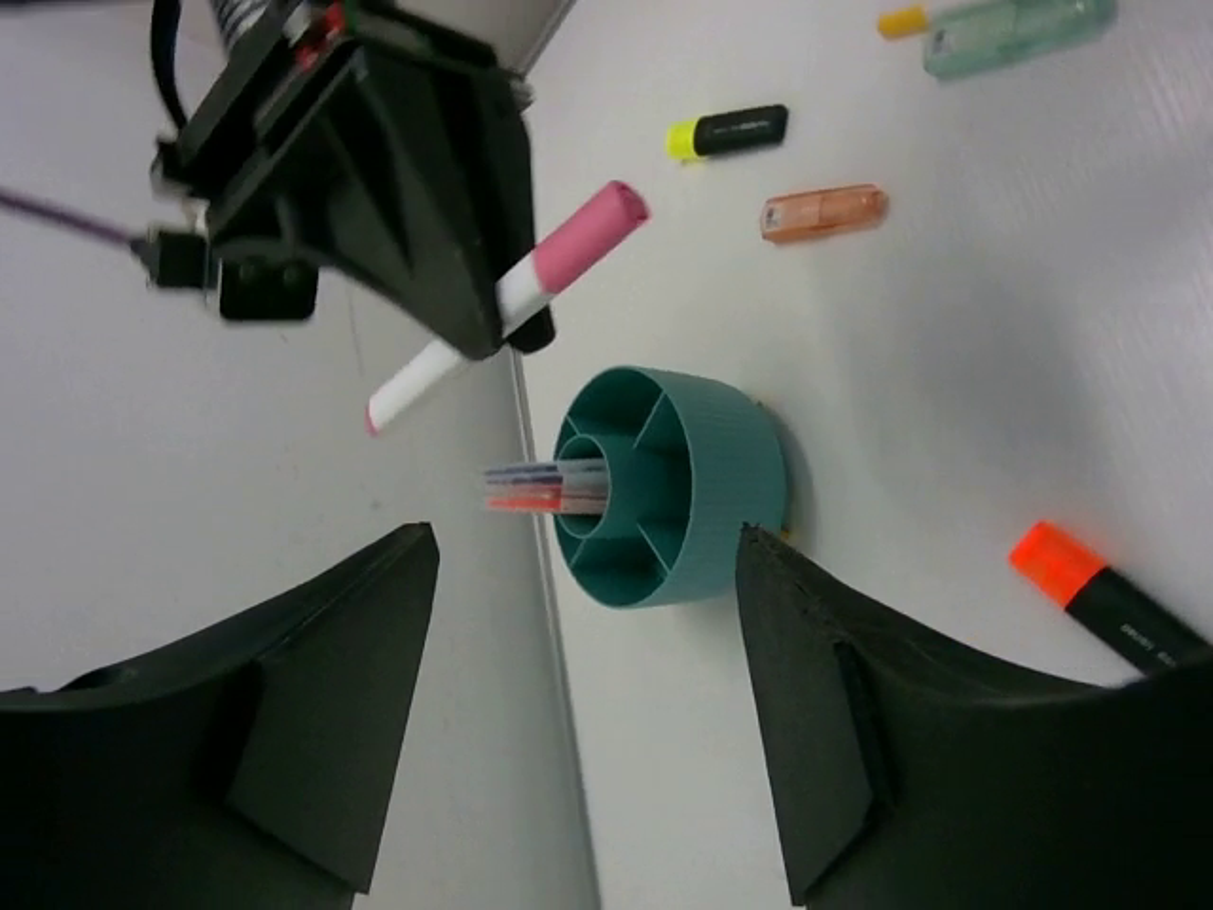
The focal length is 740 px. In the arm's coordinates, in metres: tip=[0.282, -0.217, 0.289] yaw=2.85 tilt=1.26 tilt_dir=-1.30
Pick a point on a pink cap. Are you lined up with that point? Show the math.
Pink cap: at (616, 209)
Spot straight below the gripper: (1194, 522)
Offset right in the image ≈ -0.006 m
Offset up in the image ≈ 0.075 m
Image right, in the arm's axes = (cos(yaw), sin(yaw)) = (cos(2.85), sin(2.85)) = (-0.958, 0.287)
Image up, in the arm's axes = (-sin(yaw), cos(yaw)) = (-0.287, -0.958)
Move = offset right × image right + offset up × image up = -0.006 × (-0.958, 0.287) + 0.075 × (-0.287, -0.958) = (-0.016, -0.074) m
Target = tip + move = (0.282, -0.217) + (-0.016, -0.074) = (0.266, -0.291) m
Length of the move = √((-0.016)² + (-0.074)²) = 0.076 m
Lined up (within 0.02 m)? 0.076 ≥ 0.02, so no
